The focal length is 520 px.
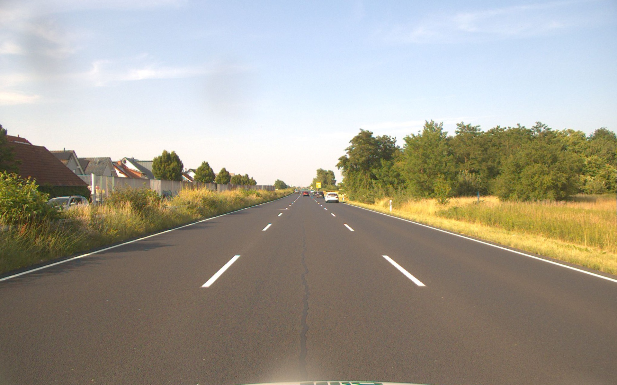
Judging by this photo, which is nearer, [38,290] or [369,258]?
[38,290]

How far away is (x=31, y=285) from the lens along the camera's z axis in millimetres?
8488

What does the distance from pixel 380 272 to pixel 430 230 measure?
11084 mm

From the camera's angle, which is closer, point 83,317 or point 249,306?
point 83,317

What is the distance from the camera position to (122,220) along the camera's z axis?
16386mm

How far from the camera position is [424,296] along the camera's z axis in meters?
7.57

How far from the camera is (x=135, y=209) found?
19.7m

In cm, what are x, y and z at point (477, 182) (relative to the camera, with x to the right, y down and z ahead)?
(2465, -98, 7792)

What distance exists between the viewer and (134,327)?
19.1ft

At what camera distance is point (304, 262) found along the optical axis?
1117 cm

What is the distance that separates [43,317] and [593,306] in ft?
23.5

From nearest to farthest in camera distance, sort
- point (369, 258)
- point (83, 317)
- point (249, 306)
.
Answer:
point (83, 317)
point (249, 306)
point (369, 258)

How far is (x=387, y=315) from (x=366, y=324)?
1.97 ft

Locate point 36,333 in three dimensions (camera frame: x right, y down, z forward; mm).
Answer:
(-3018, 1497, 5644)

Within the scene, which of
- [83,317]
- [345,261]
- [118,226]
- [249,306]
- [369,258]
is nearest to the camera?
[83,317]

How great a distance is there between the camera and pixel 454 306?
6.95 metres

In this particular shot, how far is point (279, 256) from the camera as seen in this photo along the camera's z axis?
12.2 meters

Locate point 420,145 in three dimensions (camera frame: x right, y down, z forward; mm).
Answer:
(14032, -5455, 68046)

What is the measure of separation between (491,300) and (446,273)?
2.35 metres

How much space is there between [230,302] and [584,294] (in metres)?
5.34

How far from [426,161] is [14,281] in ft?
203

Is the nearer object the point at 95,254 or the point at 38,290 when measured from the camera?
the point at 38,290

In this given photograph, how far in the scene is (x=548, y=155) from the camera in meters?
52.0
